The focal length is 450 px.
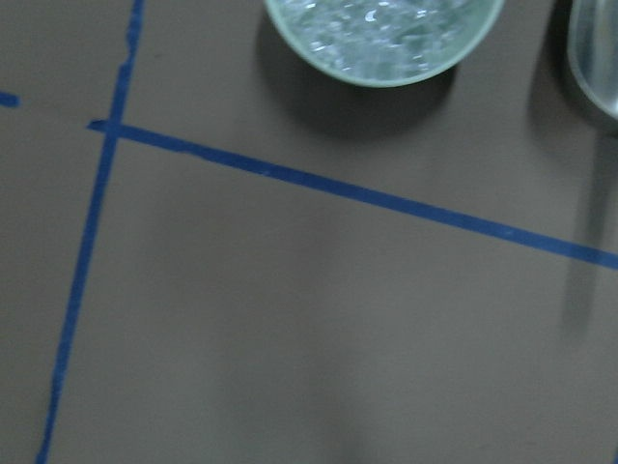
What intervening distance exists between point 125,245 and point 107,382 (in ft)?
0.34

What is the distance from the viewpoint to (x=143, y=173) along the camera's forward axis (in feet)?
1.04

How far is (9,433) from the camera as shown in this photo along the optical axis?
337 mm

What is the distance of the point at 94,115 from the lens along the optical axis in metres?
0.32

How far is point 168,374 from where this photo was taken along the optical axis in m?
0.33

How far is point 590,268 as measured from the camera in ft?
0.99

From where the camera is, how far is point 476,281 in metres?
0.31

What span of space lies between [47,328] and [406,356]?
0.859 feet

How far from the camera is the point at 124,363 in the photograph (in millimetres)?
327

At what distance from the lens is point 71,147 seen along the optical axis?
12.51 inches

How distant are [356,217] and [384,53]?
10.6 centimetres

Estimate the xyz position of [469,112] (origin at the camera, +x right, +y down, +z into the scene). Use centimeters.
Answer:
(10.7, -7.9, 29.9)

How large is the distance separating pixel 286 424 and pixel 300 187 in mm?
171

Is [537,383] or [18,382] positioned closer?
[537,383]

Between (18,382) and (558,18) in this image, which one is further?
(18,382)

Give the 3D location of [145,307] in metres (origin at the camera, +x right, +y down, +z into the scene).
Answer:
(-0.119, 0.056, 0.323)

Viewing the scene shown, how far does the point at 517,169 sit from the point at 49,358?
360 millimetres

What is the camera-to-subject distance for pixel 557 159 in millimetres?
297

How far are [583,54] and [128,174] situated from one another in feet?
1.00

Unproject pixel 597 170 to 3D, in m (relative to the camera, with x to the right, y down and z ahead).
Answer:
(0.191, -0.040, 0.296)
